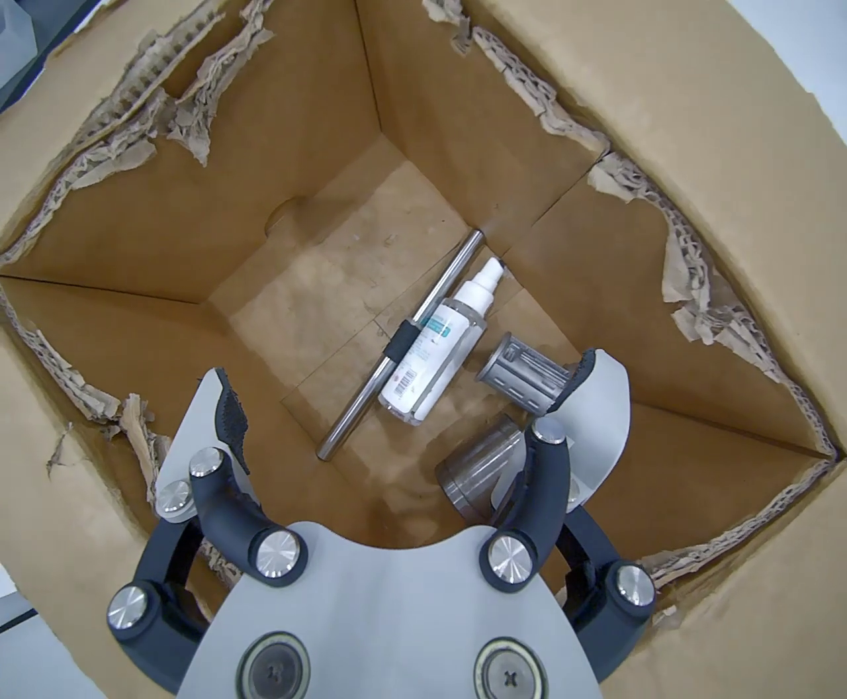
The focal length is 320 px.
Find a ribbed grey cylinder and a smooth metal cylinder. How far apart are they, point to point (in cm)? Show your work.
Ribbed grey cylinder: at (523, 373), depth ≈ 21.6 cm
Smooth metal cylinder: at (473, 474), depth ≈ 22.1 cm
Gap in the image plane ≈ 7.9 cm
Depth gap = 22.1 - 21.6 = 0.5 cm
Straight-line distance = sqrt(gap in the image plane^2 + depth gap^2) = sqrt(7.9^2 + 0.5^2) = 7.9 cm
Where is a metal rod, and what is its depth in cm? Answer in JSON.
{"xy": [403, 340], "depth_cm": 25.3}
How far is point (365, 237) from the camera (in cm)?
26.9
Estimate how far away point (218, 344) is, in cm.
25.4
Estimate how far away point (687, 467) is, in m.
0.142
